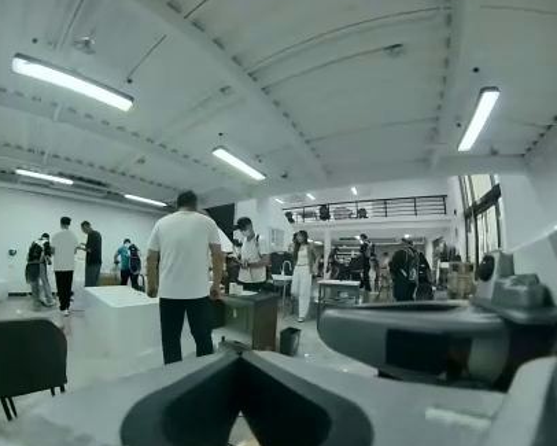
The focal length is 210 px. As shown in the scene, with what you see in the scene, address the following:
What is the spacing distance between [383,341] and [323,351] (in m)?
2.675

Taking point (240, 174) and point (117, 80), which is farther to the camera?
point (240, 174)

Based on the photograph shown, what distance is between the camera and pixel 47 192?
286.8cm

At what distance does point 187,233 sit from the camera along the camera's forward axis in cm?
137.8

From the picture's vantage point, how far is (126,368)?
1292mm

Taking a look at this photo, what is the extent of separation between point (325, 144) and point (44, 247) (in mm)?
5093

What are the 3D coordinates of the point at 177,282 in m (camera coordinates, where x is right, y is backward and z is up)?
(-0.696, -1.289, -0.408)

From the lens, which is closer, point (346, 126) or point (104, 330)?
point (104, 330)

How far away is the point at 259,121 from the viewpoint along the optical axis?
8.435 ft

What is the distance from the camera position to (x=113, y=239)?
4.331 m

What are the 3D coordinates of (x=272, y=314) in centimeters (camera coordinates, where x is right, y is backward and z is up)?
(-4.2, -204.5, -95.7)

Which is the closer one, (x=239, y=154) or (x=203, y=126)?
(x=203, y=126)

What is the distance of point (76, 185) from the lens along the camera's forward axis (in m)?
3.378

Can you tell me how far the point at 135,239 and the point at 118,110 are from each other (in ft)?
13.212

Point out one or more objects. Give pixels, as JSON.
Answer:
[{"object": "black chair", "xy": [24, 360]}]

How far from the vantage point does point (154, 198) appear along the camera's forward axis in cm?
447.7

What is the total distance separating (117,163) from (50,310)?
9.936 ft

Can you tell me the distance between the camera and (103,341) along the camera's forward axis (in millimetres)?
1554
